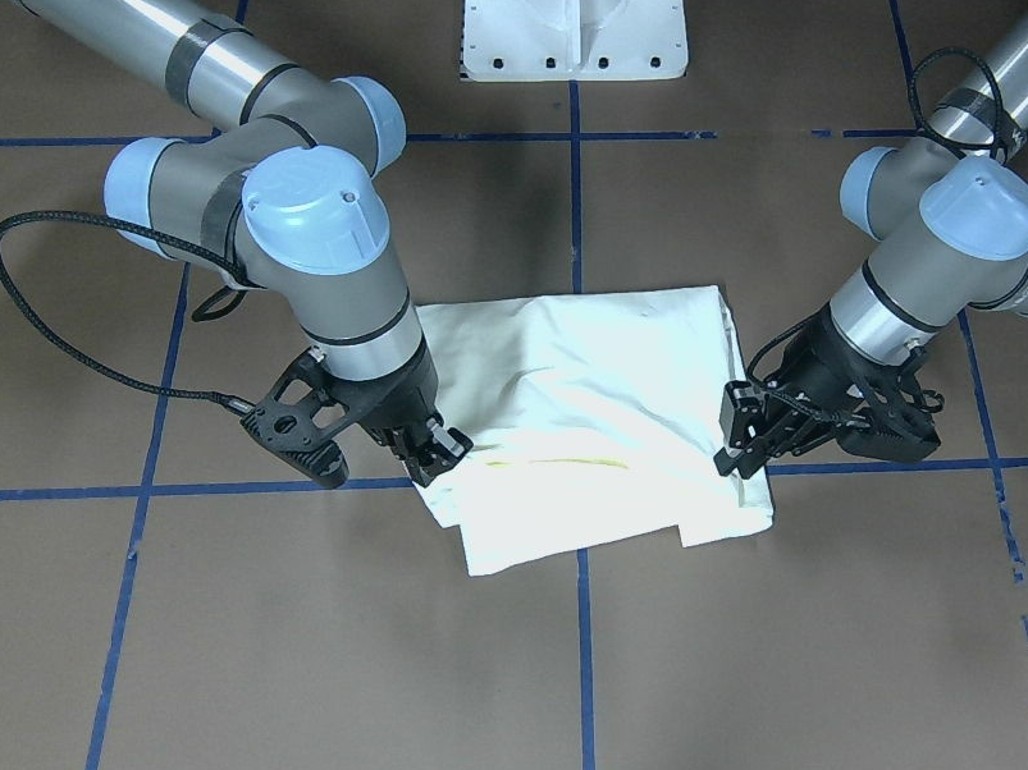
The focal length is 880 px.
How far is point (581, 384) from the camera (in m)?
0.848
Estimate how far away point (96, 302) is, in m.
0.884
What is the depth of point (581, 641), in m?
0.772
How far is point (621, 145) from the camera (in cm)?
100.0
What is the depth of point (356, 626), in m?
0.768
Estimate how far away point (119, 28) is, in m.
0.660
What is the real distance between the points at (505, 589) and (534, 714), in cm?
10.8
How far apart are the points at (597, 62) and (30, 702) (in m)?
0.827
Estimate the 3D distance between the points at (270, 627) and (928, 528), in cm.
59.6
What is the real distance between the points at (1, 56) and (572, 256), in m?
0.708
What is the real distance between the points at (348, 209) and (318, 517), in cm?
39.4
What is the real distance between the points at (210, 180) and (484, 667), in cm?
44.9
